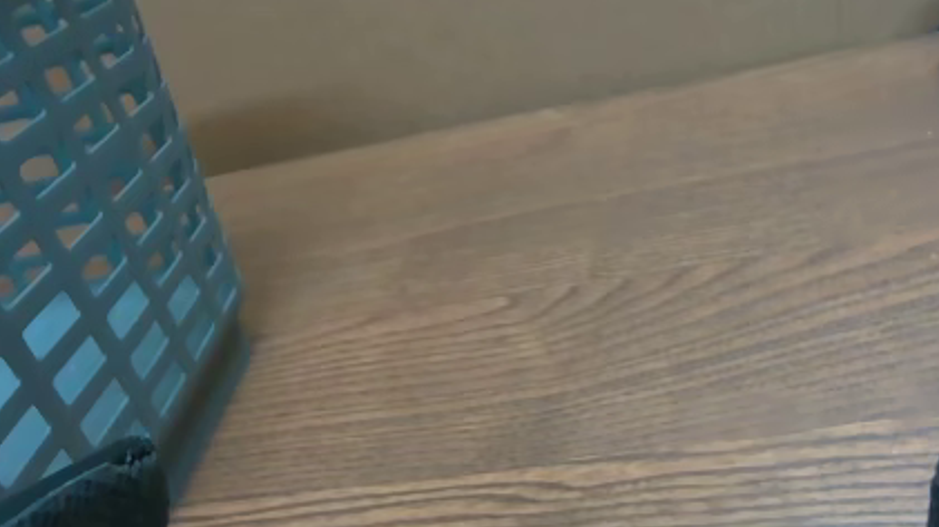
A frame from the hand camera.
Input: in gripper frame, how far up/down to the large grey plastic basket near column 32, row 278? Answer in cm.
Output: 5.8 centimeters down.
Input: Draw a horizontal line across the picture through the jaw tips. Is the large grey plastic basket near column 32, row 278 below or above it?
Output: Above.
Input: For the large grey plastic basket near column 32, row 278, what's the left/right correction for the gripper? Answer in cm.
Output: 18.1 centimeters left.
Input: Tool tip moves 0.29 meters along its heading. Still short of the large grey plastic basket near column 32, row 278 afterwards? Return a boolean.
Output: False
